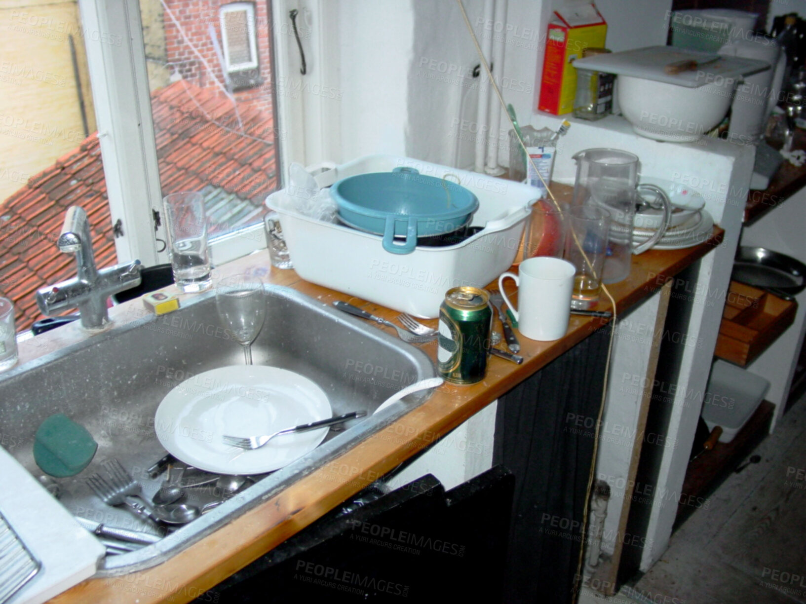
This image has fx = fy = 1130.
How much depth separates the white dinner plate at x=241, y=416 from the glass pitcher at x=618, y=201 in feet? Round it. Just the number. 1
How much depth separates the white plastic container at x=418, y=267 from the white bowl at x=674, y=107 in feet? Round it. Just the number. 1
Compute the depth of the fork on counter at x=299, y=429 in camera coordinates. Measure in feet. Round it. Just the number. 5
distance from camera to the point at x=320, y=267 in feet? Round it. Just the number. 6
Compute the depth of the point at x=433, y=366 in camera coordinates. Measure in feet. Round it. Just the number. 5
